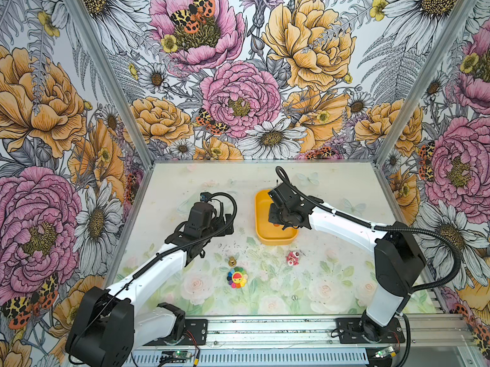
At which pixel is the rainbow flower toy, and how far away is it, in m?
(237, 276), 0.851 m
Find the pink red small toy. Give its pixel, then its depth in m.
(292, 258), 0.864 m
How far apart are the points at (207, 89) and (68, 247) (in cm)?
73.1
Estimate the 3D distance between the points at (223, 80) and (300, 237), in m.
0.695
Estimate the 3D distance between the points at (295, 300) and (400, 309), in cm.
32.8
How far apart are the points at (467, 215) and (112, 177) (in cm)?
126.7
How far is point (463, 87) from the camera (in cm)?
77.9
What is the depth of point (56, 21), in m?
0.690
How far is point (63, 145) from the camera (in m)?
0.710
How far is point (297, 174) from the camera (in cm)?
119.1
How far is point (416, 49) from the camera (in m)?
0.871
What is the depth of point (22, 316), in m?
0.591
